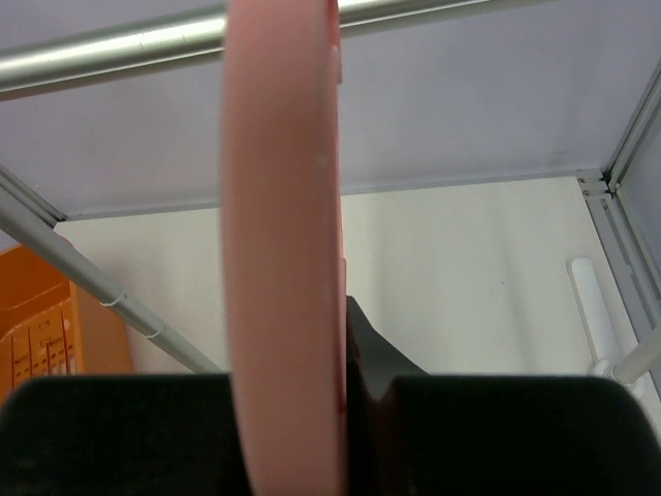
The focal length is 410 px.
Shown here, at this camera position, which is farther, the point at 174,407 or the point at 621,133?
the point at 621,133

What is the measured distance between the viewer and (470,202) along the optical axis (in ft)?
2.40

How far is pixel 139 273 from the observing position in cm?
79.0

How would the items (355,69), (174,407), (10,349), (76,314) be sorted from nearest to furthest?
(174,407), (76,314), (355,69), (10,349)

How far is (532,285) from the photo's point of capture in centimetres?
62.0

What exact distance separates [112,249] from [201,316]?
298 mm

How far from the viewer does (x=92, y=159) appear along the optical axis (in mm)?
791

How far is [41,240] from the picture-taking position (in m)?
0.28

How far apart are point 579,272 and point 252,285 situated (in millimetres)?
664

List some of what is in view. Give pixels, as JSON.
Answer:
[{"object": "hanger", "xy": [281, 248]}]

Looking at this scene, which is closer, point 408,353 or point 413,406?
point 413,406

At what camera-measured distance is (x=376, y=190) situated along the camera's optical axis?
2.614 feet

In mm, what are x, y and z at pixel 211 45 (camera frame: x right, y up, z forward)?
(-48, 81, 157)

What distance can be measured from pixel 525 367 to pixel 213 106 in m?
0.63

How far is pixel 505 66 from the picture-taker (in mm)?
583

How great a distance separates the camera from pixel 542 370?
1.801ft

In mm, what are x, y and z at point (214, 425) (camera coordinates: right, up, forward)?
(-11, -15, 35)

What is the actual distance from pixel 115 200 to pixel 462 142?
744 millimetres
